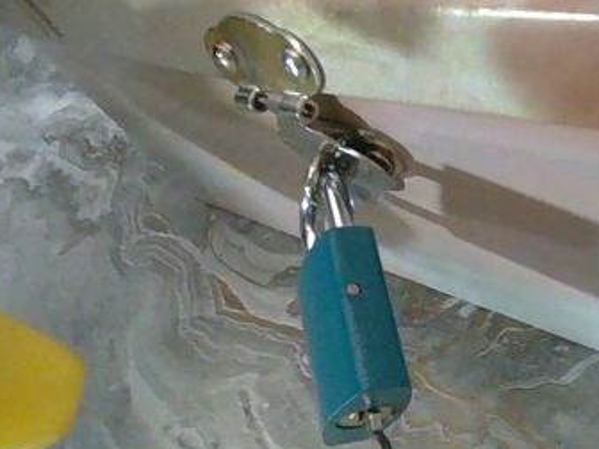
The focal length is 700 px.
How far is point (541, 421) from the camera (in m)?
0.129
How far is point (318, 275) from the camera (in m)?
0.095
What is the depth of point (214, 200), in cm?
20.4
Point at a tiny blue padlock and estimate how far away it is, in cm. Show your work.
Location: (361, 376)
Opposite edges: (335, 229), (367, 415)
Span in pixels = √((367 − 335)² + (415 − 229)²) = 189 px
Actual span ≈ 2.5 cm
Distance = focal length × actual span ÷ span in pixels = 700 × 2.5 ÷ 189 = 9.3 cm
